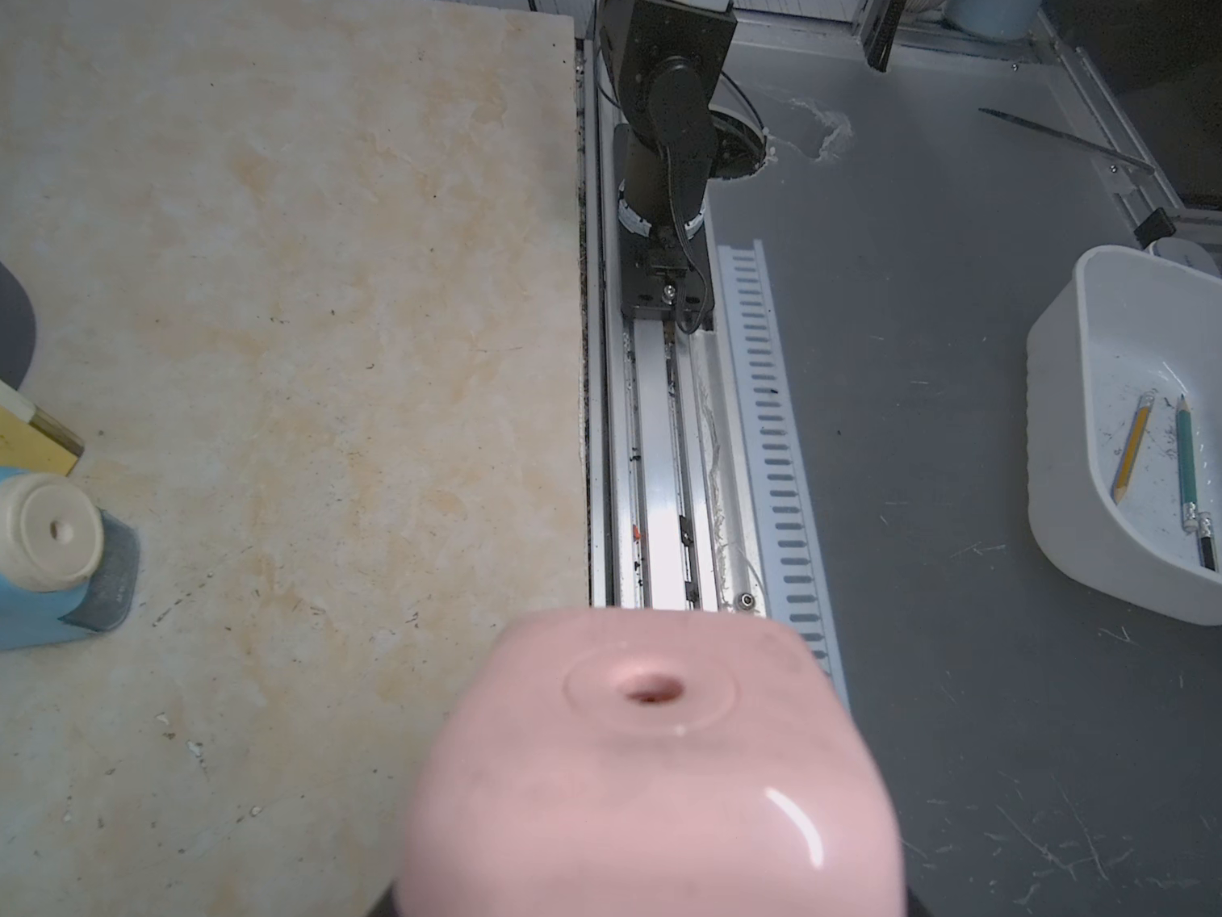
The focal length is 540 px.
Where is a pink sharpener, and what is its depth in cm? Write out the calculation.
Position in the image: (650, 810)
Opposite edges: (416, 787), (884, 787)
Size in the image = 884 - 416 = 468 px
Real size: about 5.2 cm
Distance from the camera = focal length * real size / size in the image = 540 * 5.2 / 468 = 6.0 cm
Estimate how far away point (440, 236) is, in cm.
40.3
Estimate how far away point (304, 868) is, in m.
0.243
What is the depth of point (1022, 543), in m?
0.357
